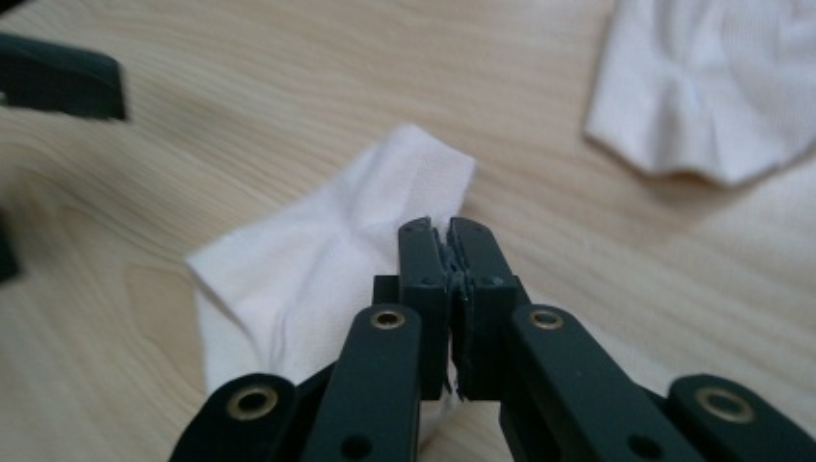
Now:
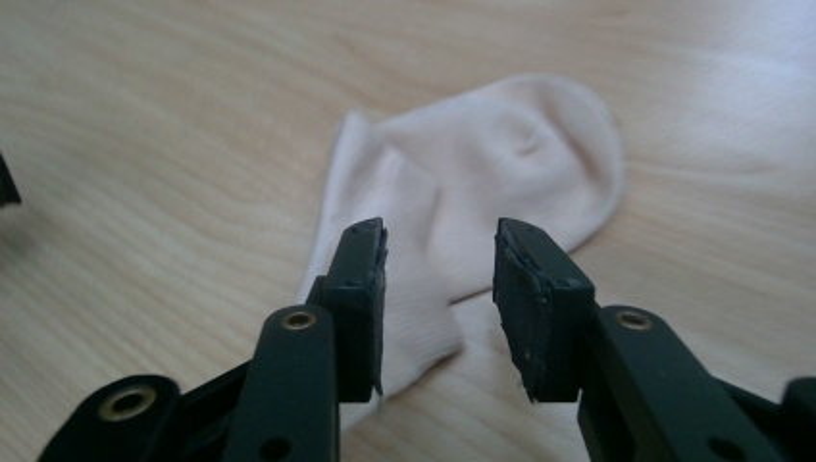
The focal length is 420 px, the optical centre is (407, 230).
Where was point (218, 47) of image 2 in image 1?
out of view
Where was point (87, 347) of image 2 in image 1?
[194, 156]
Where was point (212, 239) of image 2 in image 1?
[293, 93]
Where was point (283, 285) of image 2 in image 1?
[349, 116]
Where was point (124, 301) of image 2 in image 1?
[222, 130]
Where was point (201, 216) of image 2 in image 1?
[284, 80]
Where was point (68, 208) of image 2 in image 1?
[178, 80]
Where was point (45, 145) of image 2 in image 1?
[159, 45]
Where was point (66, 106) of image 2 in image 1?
[175, 22]
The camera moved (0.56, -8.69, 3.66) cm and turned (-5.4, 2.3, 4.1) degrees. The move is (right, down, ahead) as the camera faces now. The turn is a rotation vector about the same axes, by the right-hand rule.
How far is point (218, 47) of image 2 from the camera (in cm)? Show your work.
In image 1: out of view, so can't triangulate
Depth ≈ 22.4 cm
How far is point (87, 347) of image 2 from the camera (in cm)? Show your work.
In image 1: (194, 156)
Lens distortion: small
With the camera's turn undone = (194, 156) rotated by (5.4, -2.3, -4.1) degrees = (161, 129)
Disparity in y = 129 - 347 = -218 px
Pixels from centre = 129 - 230 = -101 px
Depth = (focal length · move down - pixels from centre · move ahead) / disparity = (420 · (-8.69) - (-101) · 3.66) / (-218) = (-3649.8 - (-369.66)) / (-218) = -3280.14 / (-218) = 15.0 cm
